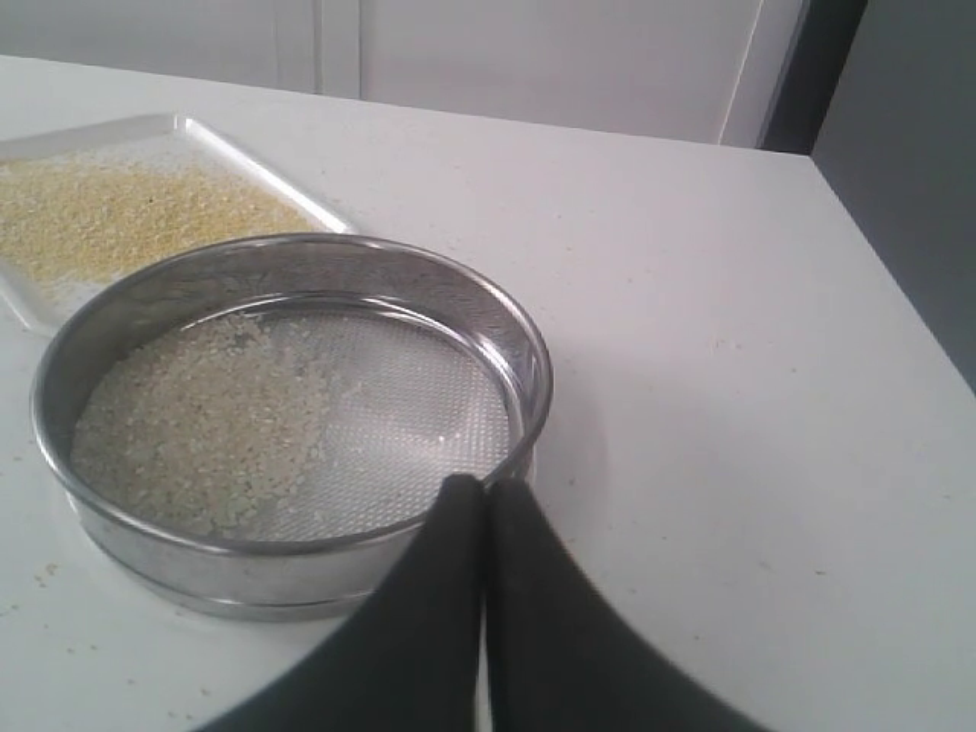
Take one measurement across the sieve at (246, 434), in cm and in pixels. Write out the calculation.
Physical span ≈ 20.7 cm
Edge pixels: (100, 545), (467, 267)
Span in pixels = √((467 - 100)² + (545 - 267)²) = 460 px
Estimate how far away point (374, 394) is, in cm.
38.0
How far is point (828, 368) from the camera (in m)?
0.444
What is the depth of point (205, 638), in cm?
27.0
